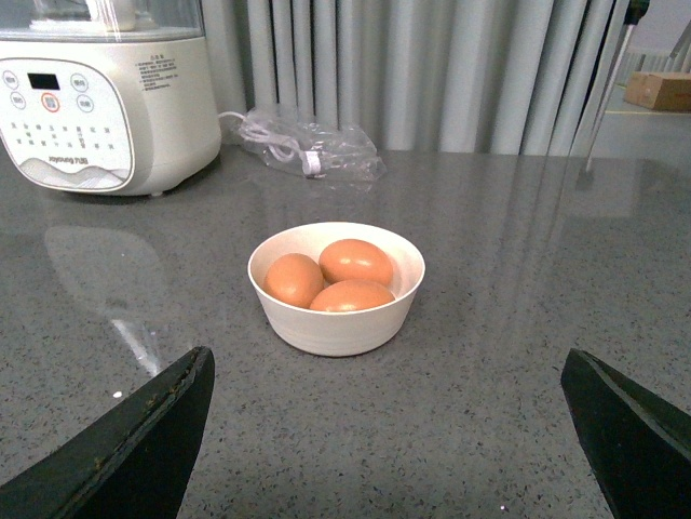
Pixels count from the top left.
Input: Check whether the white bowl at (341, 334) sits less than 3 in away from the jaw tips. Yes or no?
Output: No.
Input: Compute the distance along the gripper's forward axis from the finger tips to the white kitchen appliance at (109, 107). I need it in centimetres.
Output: ~36.5 cm.
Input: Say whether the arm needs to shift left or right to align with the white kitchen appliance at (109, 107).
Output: Left.
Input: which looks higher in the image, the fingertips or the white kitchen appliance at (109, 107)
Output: The white kitchen appliance at (109, 107).
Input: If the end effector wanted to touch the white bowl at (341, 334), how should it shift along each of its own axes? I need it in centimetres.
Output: Left 1.1 cm, down 9.6 cm, forward 12.6 cm.
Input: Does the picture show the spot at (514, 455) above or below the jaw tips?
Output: Below.
